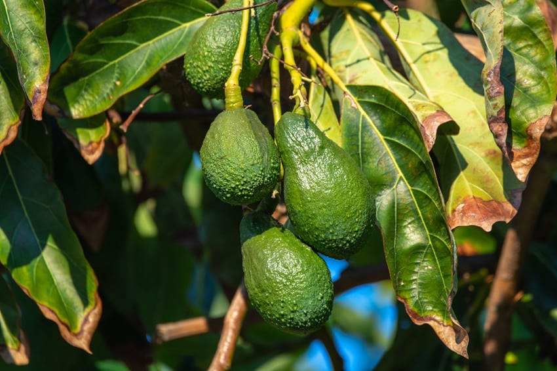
Prompt: What's the overall length of the small bumpy avocado at (323, 189)? No need to be exact.
Response: My estimate is 10 cm.

Prompt: how long is the thing, the green leaf at (405, 208)
No need to be exact.
Response: About 20 cm.

